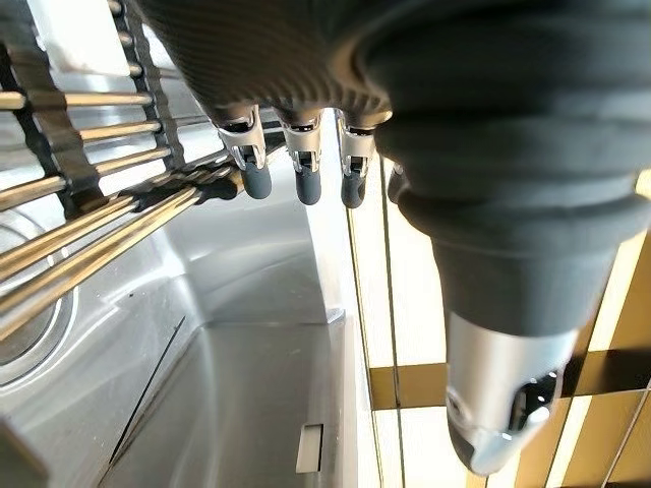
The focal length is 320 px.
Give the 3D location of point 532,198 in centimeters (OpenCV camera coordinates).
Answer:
(3.2, -1.0, 5.2)

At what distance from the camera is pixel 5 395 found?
261 millimetres

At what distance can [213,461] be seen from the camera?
1.146ft

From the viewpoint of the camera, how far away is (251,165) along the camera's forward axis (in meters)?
0.147

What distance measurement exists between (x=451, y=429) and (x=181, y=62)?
0.381 ft

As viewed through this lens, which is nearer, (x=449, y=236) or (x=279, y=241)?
(x=449, y=236)

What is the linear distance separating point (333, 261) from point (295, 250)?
64 mm

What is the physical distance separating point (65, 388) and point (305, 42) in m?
0.392

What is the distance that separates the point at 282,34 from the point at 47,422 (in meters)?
0.389

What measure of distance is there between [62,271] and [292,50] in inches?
3.23

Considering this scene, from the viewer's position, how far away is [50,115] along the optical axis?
14.1cm

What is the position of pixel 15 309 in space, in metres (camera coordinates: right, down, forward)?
(-0.073, 0.011, 0.073)

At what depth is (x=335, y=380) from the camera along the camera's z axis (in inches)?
16.99

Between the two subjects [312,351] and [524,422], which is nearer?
[524,422]

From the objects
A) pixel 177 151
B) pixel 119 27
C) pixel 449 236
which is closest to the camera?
pixel 449 236

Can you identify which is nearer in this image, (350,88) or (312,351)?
(350,88)

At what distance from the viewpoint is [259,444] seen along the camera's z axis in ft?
1.187

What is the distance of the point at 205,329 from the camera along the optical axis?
537 mm

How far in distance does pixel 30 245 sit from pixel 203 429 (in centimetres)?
34.2

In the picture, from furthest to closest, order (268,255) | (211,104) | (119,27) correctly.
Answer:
(268,255), (119,27), (211,104)

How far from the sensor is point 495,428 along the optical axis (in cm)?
7.7

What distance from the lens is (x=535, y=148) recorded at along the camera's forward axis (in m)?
0.048

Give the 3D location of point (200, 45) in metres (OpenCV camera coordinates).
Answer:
(-0.028, -0.047, 0.069)
